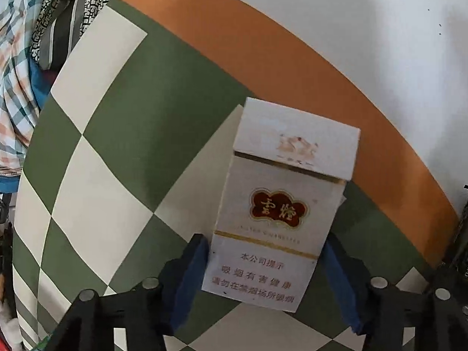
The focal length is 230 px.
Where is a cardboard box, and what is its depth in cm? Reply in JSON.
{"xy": [293, 159], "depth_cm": 9.8}
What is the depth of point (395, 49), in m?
0.09
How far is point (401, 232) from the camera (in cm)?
10.7
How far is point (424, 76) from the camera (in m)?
0.10
